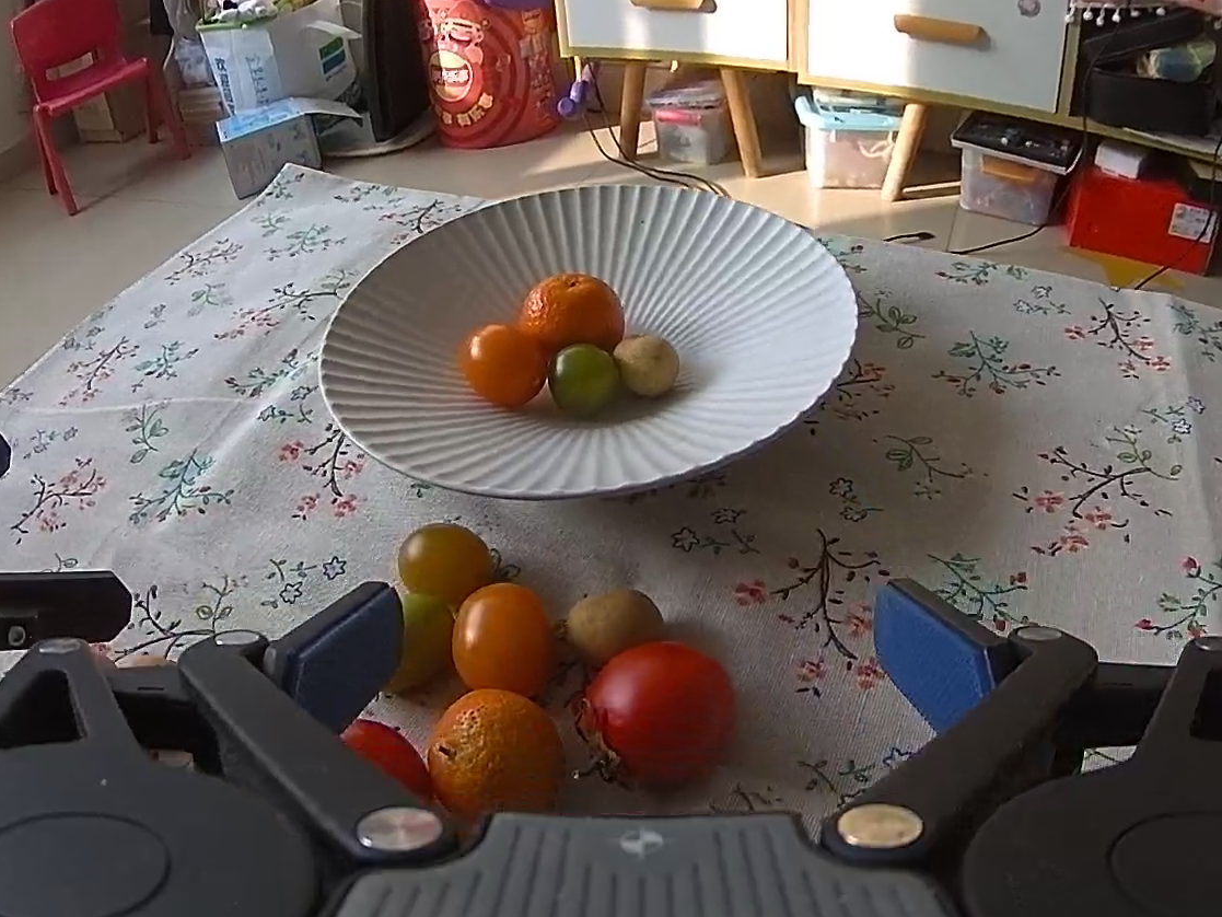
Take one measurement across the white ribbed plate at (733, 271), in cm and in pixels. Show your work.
Real size ≈ 20.4 cm
Opposite edges: (320, 380), (856, 304)
Size in pixels = sqrt((856 - 320)^2 + (380 - 304)^2) = 541 px
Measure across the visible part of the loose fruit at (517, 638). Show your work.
Real size ≈ 2.9 cm
Opposite edges: (453, 630), (554, 644)
Size in pixels = sqrt((554 - 453)^2 + (644 - 630)^2) = 102 px
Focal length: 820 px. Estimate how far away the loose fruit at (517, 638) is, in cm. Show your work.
Distance = focal length * real size / size in pixels = 820 * 2.9 / 102 = 23.3 cm
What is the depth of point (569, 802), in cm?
19.9
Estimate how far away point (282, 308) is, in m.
0.40
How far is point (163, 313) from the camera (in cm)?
42.4
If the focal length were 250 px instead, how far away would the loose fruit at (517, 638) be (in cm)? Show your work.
Distance = focal length * real size / size in pixels = 250 * 2.9 / 102 = 7.1 cm
